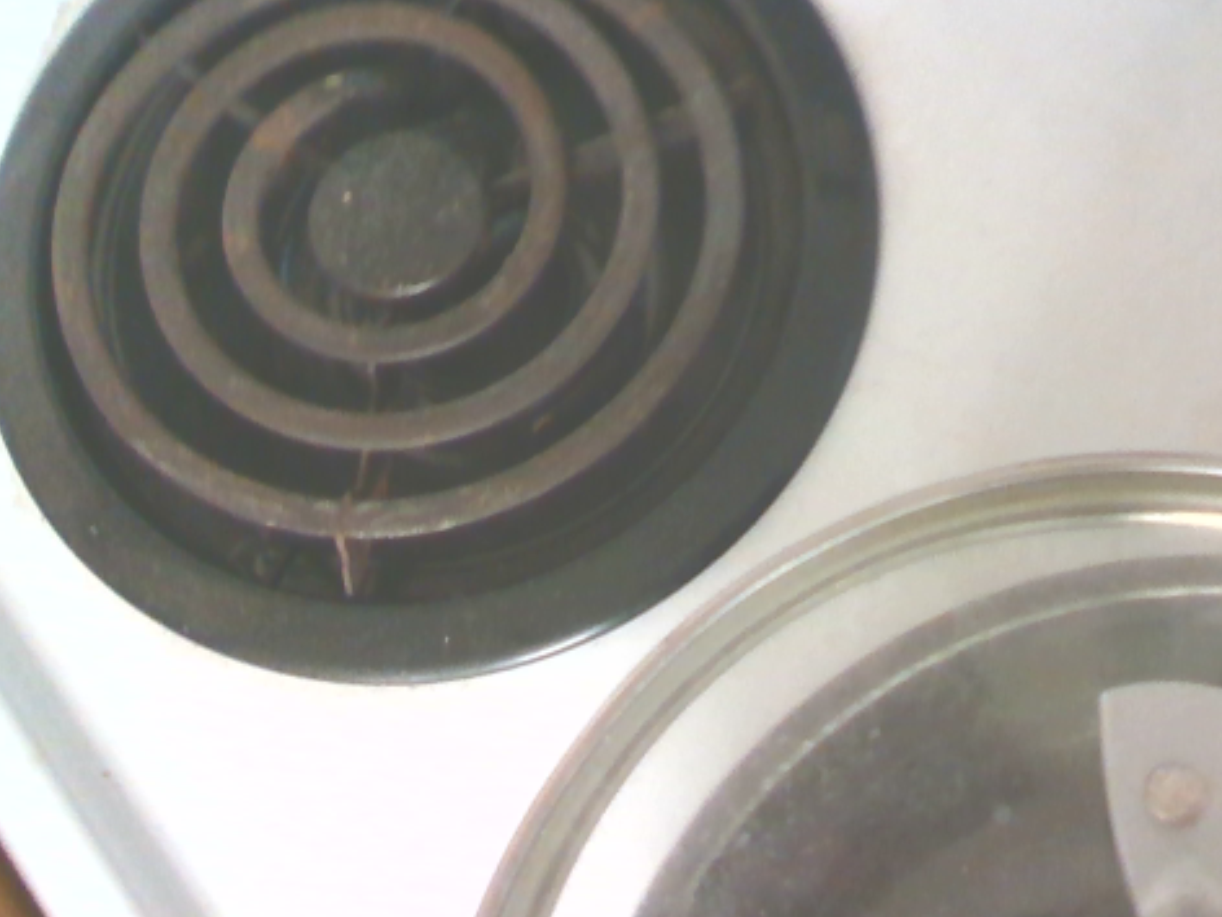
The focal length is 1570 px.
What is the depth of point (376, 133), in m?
0.318
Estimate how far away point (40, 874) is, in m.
0.287
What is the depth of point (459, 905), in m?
0.285
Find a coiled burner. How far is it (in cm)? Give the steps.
Location: (436, 255)
Edge pixels: (50, 274), (868, 274)
Size in the image = 868 - 50 = 818 px
True size: about 16.1 cm
Depth = focal length * true size / size in the image = 1570 * 16.1 / 818 = 30.9 cm
